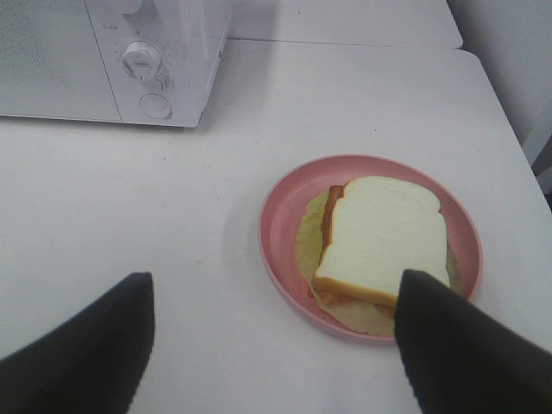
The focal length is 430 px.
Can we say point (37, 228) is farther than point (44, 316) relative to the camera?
Yes

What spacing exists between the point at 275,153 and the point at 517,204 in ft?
0.902

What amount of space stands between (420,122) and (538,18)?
0.205 m

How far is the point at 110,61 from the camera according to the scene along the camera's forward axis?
46.5 centimetres

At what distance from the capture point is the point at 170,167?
0.502 metres

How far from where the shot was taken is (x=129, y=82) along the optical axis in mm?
483

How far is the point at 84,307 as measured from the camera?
1.263ft

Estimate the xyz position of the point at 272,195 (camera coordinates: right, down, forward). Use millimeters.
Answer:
(-3, 4, 444)

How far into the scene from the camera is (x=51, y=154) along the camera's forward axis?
51.3 cm

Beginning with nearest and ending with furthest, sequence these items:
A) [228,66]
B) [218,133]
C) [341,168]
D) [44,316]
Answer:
[44,316] → [341,168] → [218,133] → [228,66]

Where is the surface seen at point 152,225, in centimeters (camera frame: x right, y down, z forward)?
(-12.8, 3.6, 44.6)

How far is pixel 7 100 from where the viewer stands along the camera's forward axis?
0.514m

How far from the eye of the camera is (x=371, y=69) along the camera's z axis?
64.7cm

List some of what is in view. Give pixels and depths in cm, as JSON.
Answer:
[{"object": "soft white-bread sandwich", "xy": [379, 241], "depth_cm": 38.1}]

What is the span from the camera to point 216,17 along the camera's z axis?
58.4cm

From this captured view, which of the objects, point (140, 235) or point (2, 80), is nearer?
point (140, 235)

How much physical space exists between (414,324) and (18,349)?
1.184 ft

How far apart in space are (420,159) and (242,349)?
0.308 meters
